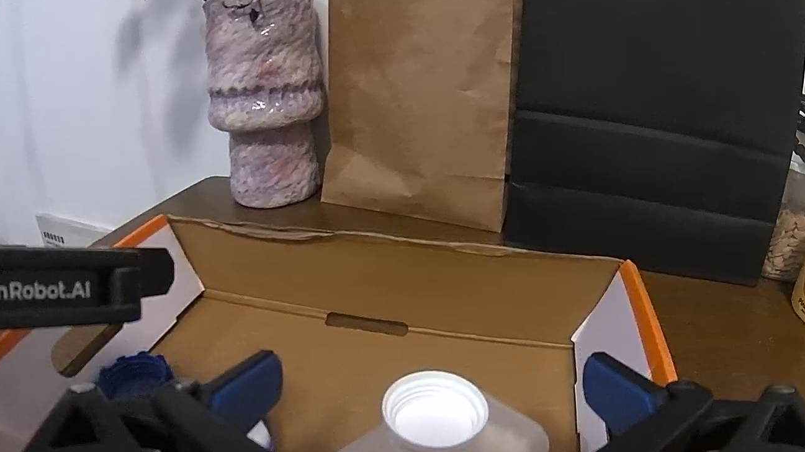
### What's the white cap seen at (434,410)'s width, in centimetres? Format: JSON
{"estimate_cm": 4.2}

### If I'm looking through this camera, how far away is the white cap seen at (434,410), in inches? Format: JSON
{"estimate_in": 6.9}

